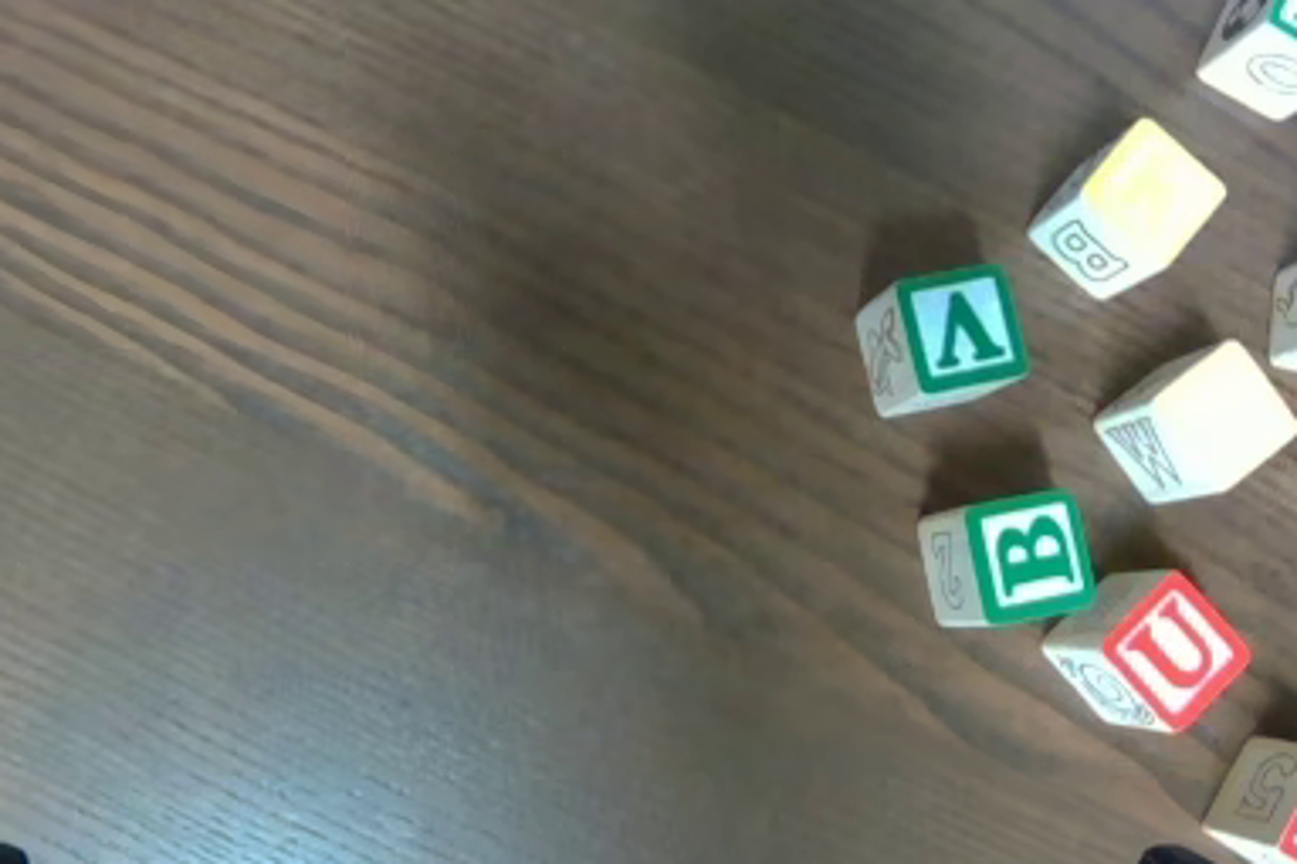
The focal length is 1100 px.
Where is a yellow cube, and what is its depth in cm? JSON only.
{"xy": [1115, 228], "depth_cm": 28.4}
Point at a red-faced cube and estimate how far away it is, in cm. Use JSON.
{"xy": [1153, 655], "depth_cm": 27.3}
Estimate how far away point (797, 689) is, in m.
0.29
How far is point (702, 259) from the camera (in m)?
0.30
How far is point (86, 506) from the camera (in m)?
0.28
